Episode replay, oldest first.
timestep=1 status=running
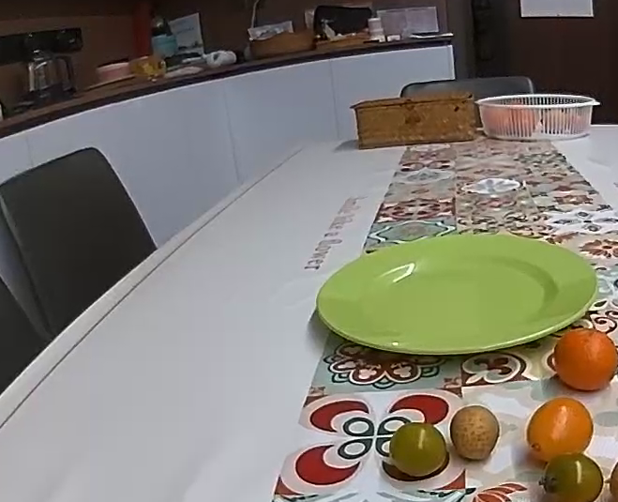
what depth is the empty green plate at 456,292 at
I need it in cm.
46.0 centimeters
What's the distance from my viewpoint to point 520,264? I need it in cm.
47.8 centimeters
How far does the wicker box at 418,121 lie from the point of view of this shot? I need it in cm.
120.1 centimeters
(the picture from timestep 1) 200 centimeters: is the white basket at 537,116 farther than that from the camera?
nope
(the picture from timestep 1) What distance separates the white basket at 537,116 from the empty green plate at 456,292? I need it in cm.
81.0 centimeters
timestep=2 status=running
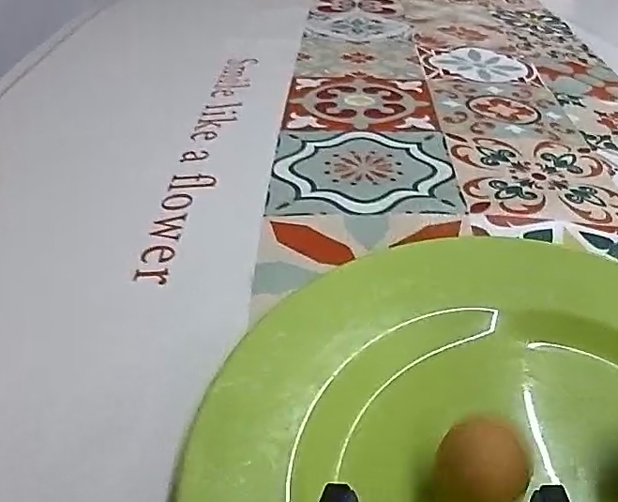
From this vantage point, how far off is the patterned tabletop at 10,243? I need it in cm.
27.9 centimeters
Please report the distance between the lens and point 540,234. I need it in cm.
26.9 centimeters
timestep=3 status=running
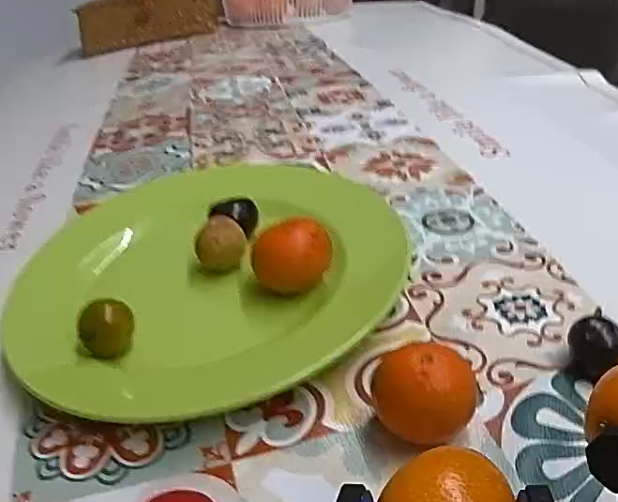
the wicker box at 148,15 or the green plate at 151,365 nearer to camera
the green plate
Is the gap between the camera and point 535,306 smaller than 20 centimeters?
nope
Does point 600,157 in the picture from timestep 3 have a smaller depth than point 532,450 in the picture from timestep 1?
nope
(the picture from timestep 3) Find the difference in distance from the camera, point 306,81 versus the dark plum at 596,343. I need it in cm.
42.4 centimeters
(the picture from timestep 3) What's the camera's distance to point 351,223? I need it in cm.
32.2 centimeters
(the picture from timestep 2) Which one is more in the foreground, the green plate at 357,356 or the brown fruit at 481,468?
the brown fruit
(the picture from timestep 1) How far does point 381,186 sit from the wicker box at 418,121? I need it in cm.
38.2 centimeters
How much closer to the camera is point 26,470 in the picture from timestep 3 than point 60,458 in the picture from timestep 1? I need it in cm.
13.8 centimeters
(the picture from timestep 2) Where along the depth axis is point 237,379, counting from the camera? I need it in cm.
17.6 centimeters
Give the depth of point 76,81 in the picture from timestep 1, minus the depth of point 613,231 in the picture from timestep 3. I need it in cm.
156.7 centimeters
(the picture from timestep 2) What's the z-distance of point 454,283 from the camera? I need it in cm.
21.5 centimeters
